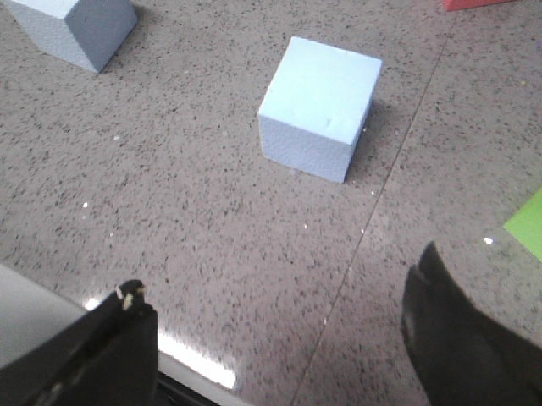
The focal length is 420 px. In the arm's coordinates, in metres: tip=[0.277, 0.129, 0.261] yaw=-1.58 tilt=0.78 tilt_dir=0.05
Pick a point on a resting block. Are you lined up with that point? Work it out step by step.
Resting block: pixel (83, 31)
Where the gripper would land, going straight down: (294, 347)
Offset right in the image ≈ -0.142 m
Offset up in the image ≈ 0.214 m
Image right, in the arm's axes = (cos(yaw), sin(yaw)) = (cos(-1.58), sin(-1.58)) = (-0.009, -1.000)
Image up, in the arm's axes = (-sin(yaw), cos(yaw)) = (1.000, -0.009)
Move = offset right × image right + offset up × image up = -0.142 × (-0.009, -1.000) + 0.214 × (1.000, -0.009) = (0.215, 0.140) m
New position = tip + move = (0.277, 0.129) + (0.215, 0.140) = (0.492, 0.269) m
Distance to move = √(0.215² + 0.140²) = 0.257 m
Lined up (within 0.02 m)? 0.257 ≥ 0.02, so no
